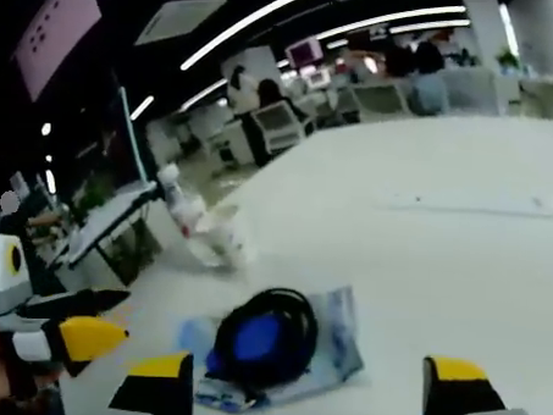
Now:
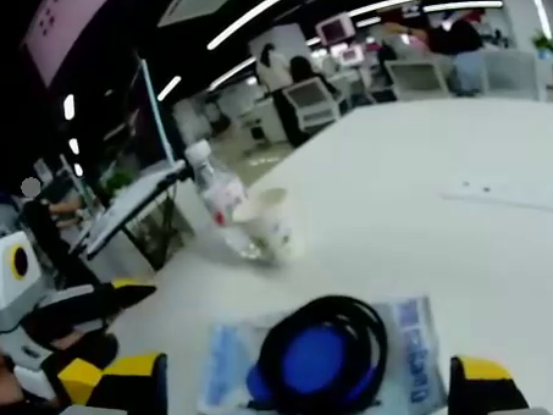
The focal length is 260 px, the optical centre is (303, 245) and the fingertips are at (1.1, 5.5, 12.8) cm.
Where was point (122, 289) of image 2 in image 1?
[101, 293]
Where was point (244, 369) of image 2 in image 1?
[204, 353]
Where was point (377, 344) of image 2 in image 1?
[308, 325]
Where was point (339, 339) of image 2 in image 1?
[279, 324]
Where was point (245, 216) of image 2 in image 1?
[206, 227]
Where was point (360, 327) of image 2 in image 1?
[295, 313]
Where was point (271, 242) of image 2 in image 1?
[228, 249]
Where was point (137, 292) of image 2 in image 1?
[113, 297]
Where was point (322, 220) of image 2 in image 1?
[274, 231]
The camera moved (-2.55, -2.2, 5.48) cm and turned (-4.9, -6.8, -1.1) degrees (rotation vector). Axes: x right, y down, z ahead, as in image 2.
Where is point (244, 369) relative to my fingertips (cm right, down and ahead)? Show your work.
Match in image 1: (204, 353)
Lens distortion: significant, but it mostly cancels in the depth
Without the rotation = (204, 353) rotated by (4.9, 6.8, 1.1) degrees = (239, 323)
Shift in y = 323 - 369 = -46 px
Pixels from centre = 323 - 245 = 78 px
Depth = (focal length × move down - pixels from centre × move ahead) / shift = (260 × (-2.2) - 78 × 5.48) / (-46) = (-572 - 427.44) / (-46) = -999.44 / (-46) = 21.7 cm
Right of the camera ≈ -5.5 cm
Down from the camera ≈ 11.5 cm
From the fingertips = (right, down, depth) - fingertips = (-5.5, 11.5, 21.7) - (1.1, 5.5, 12.8) = (-6.6, 6.0, 8.9) cm
Between the fingers? no
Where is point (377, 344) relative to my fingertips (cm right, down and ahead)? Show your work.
Match in image 1: (308, 325)
Lens distortion: too large to triangulate
Depth ≈ 18.1 cm
Right of the camera ≈ 5.5 cm
Down from the camera ≈ 7.5 cm
From the fingertips = (right, down, depth) - fingertips = (5.5, 7.5, 18.1) - (1.1, 5.5, 12.8) = (4.4, 2.0, 5.3) cm
Between the fingers? no
